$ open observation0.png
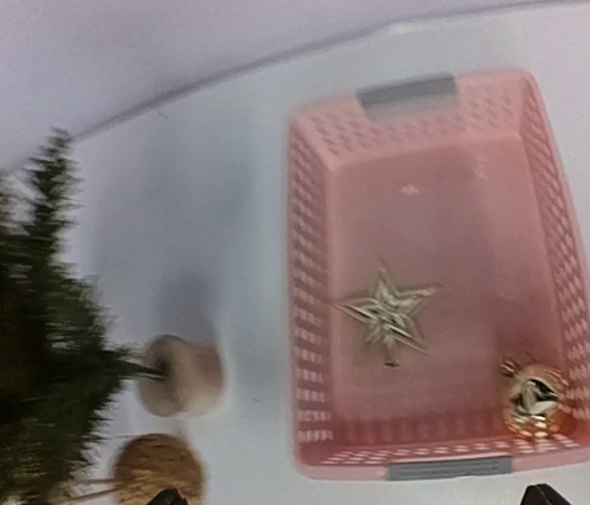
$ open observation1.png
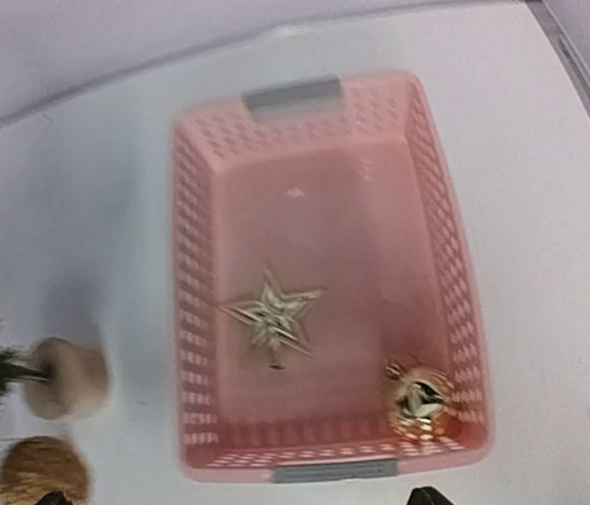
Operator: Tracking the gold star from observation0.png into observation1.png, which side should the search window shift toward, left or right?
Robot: Left
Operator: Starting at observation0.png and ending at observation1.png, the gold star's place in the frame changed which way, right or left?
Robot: Left
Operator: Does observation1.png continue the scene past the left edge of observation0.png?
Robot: No
